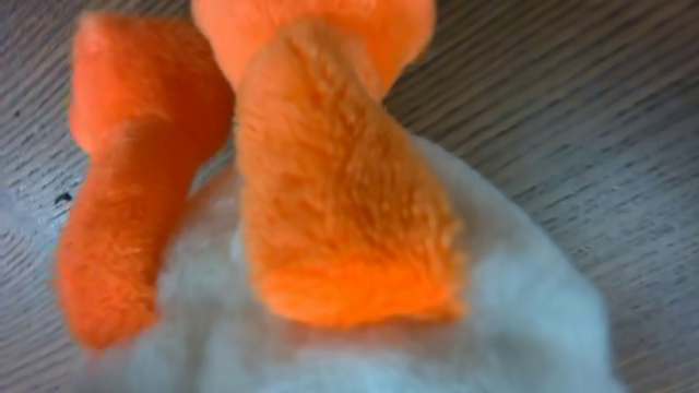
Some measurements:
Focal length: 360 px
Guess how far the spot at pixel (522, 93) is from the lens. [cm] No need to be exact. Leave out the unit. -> 9
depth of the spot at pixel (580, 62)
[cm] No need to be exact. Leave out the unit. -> 9
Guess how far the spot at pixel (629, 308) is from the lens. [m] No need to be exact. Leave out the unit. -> 0.11
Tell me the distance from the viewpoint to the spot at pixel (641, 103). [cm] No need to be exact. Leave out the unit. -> 9
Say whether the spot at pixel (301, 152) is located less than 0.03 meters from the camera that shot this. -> no
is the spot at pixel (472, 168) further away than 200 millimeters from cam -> no
